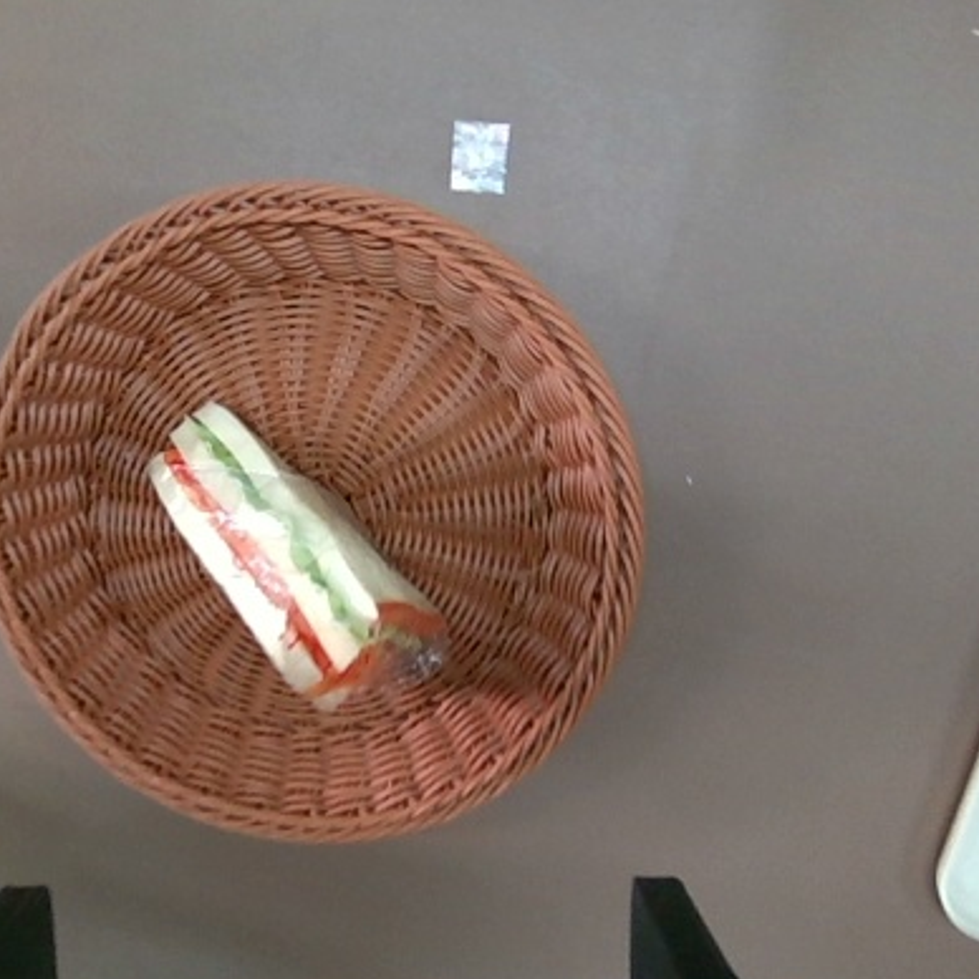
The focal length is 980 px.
With the gripper opened to 22cm, will the basket fit between the fingers? Return a boolean.
=> False
I need the actual distance from the sandwich at x=293, y=561 to the basket at x=102, y=296, not the on-screen one.
=> 13.7cm.
